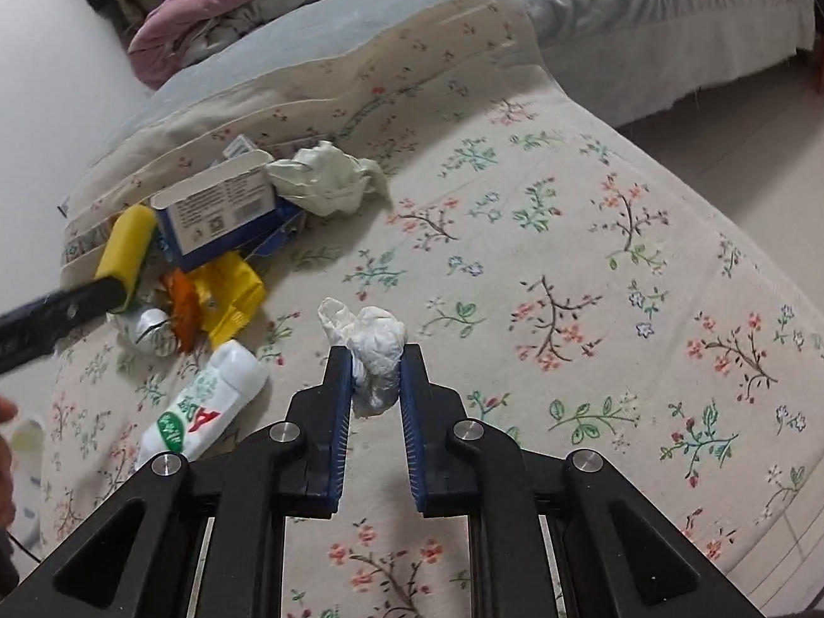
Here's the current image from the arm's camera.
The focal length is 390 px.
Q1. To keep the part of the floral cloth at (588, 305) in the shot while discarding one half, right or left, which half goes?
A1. Left.

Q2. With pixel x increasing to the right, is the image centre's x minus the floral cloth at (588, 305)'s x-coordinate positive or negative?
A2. Negative.

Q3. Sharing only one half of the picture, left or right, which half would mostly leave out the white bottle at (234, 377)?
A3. Right.

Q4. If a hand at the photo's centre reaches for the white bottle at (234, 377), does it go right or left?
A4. Left.

